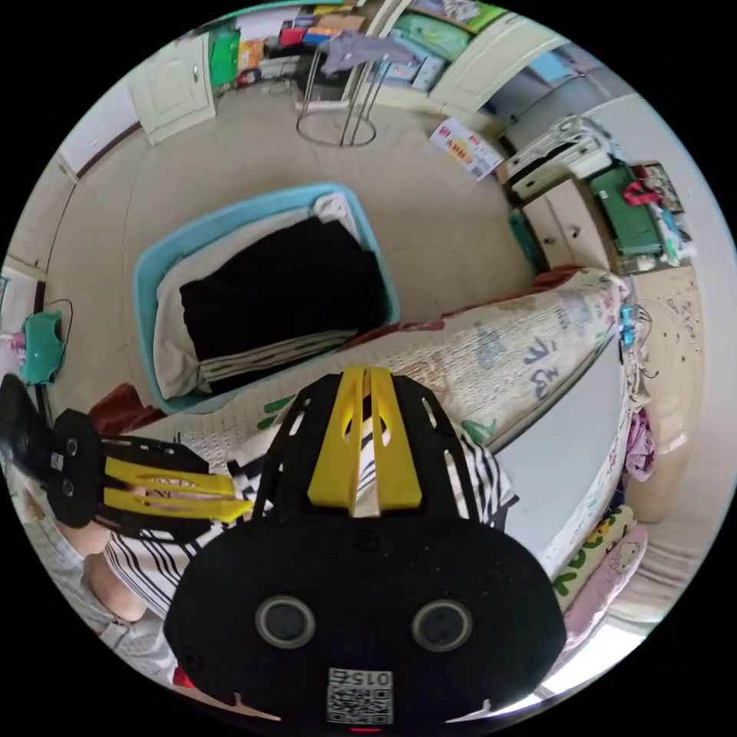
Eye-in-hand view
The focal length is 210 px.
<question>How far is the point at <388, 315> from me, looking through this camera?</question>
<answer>476 mm.</answer>
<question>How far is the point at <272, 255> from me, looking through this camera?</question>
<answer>401 mm.</answer>
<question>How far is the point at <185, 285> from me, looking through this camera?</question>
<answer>341 mm.</answer>
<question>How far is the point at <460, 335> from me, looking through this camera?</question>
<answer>308 mm.</answer>
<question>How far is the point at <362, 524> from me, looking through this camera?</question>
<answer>49 mm.</answer>
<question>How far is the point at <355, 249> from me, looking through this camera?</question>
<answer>442 mm.</answer>
